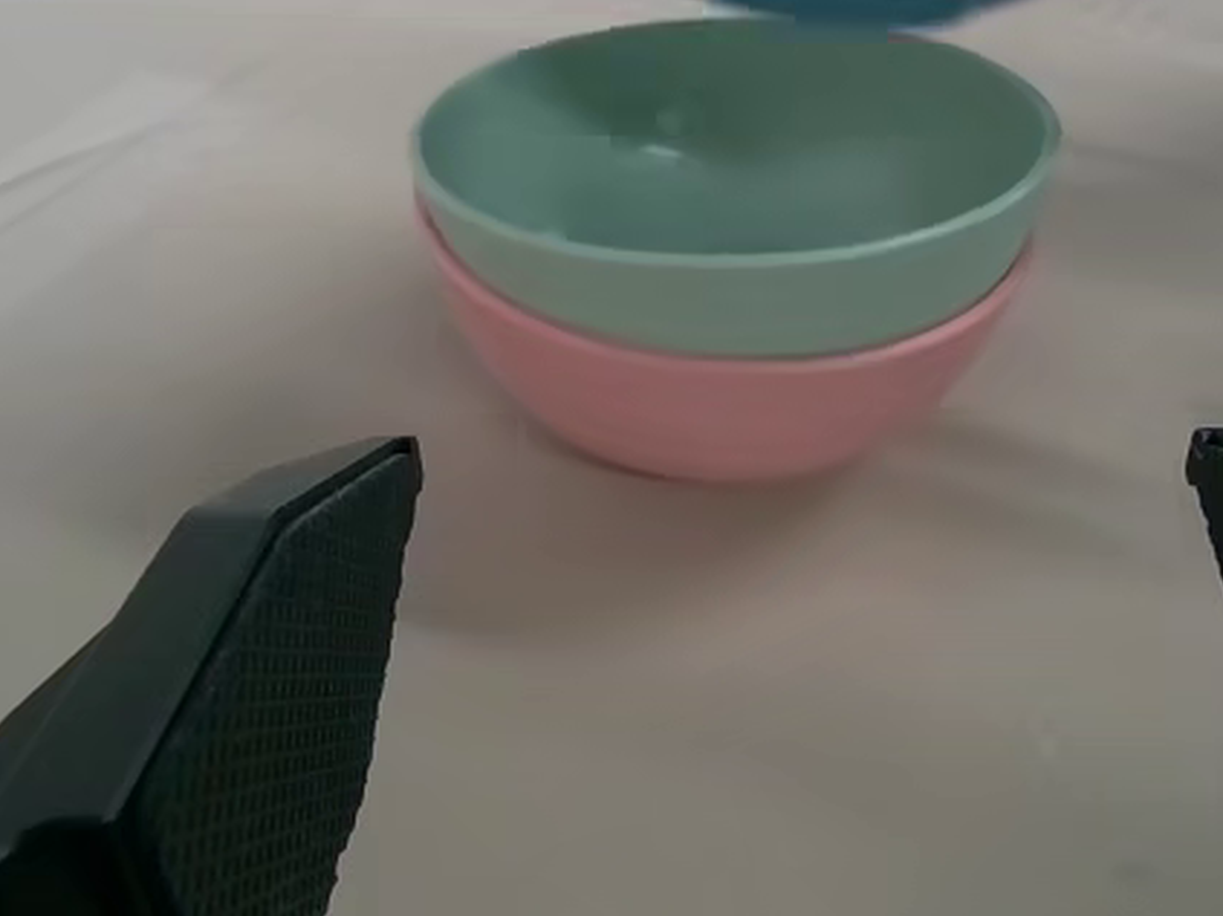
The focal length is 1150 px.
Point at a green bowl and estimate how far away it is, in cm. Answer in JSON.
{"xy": [692, 186], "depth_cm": 29.5}
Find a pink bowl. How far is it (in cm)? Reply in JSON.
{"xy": [654, 411], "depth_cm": 21.3}
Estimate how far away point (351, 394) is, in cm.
26.8
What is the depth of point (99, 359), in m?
0.279
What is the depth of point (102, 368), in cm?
27.6
